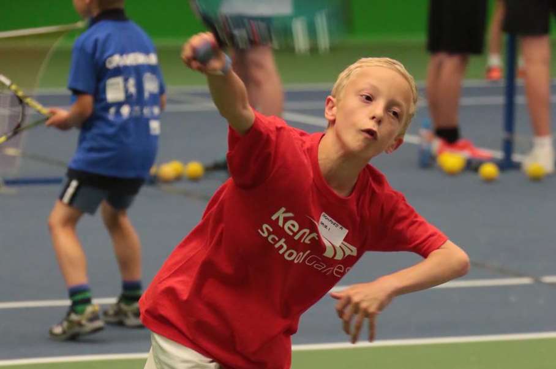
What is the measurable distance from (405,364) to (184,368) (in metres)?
2.52

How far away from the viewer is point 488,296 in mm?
9164

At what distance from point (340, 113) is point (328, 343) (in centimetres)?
319

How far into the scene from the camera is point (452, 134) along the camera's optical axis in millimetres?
14531

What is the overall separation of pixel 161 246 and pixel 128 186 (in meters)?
2.26

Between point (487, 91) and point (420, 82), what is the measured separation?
30.0 inches

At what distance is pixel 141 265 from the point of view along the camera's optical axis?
986 centimetres

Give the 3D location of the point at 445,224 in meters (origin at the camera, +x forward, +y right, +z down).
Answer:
(11.62, 0.82, 0.19)

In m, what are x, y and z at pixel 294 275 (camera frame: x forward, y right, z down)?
(5.14, 0.04, 0.20)

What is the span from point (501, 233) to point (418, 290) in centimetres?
623

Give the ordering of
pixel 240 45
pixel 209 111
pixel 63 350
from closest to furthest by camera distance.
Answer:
pixel 240 45 → pixel 63 350 → pixel 209 111

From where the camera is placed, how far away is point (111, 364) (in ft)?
24.8

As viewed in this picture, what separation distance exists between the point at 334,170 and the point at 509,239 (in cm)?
607

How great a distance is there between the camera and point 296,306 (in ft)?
17.3

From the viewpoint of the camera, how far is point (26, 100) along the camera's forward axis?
831 centimetres

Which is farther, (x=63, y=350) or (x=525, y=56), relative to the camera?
(x=525, y=56)

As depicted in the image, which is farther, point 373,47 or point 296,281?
point 373,47

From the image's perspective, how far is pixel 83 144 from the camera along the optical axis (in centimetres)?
839

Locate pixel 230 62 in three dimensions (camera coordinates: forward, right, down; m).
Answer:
(4.09, -0.08, -0.21)

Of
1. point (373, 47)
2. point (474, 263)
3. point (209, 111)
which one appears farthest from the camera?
point (373, 47)

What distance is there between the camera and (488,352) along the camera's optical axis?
7.87 m

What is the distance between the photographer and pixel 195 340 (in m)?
5.20

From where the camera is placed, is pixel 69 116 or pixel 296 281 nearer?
pixel 296 281
